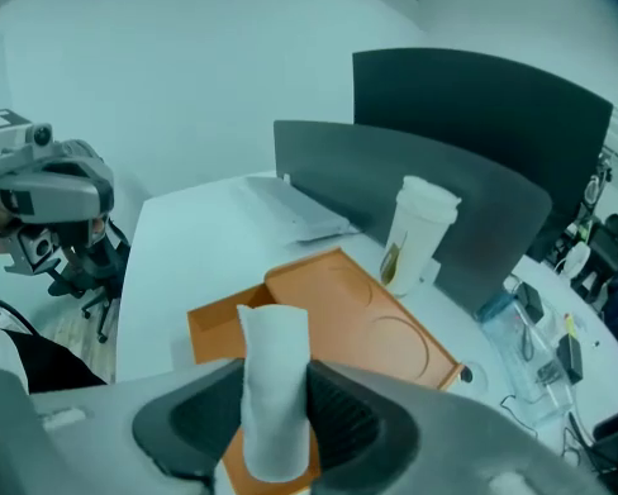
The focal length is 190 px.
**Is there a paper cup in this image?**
Yes.

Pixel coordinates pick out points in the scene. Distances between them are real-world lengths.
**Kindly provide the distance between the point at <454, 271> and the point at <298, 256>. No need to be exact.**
32 cm.

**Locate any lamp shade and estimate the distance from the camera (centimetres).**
Not in frame.

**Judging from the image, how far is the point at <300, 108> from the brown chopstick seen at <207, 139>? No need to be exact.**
Not in the image.

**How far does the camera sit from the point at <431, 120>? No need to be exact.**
40 cm.

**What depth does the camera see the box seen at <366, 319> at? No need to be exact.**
23 cm.

